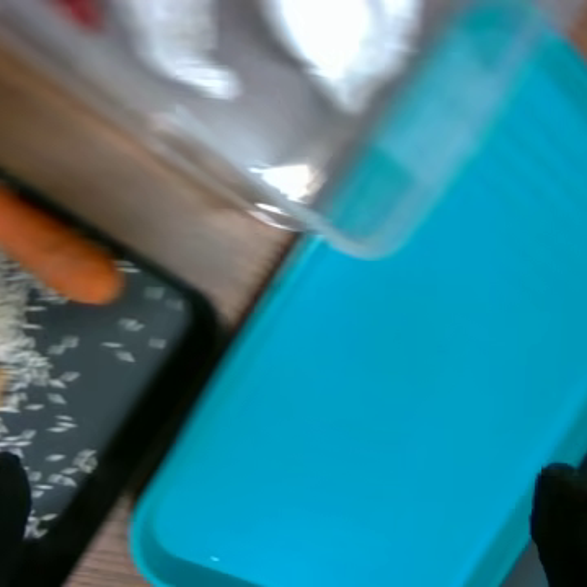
With respect to the fingers, the carrot located at x=64, y=260 is located on the left.
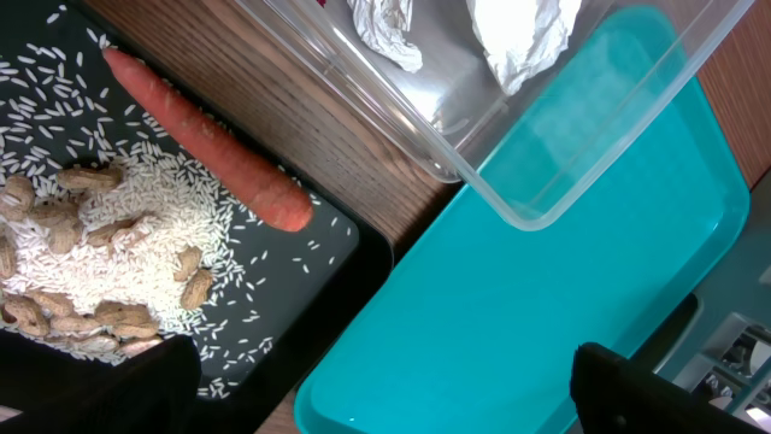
With respect to the fingers, the black tray located at x=49, y=373 is located on the left.
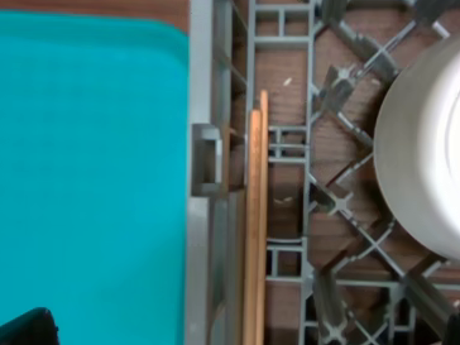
With respect to the fingers, the teal tray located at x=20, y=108 is located on the left.
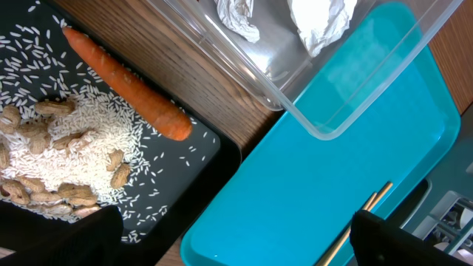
With respect to the fingers, the teal tray located at x=273, y=221 is located on the right.
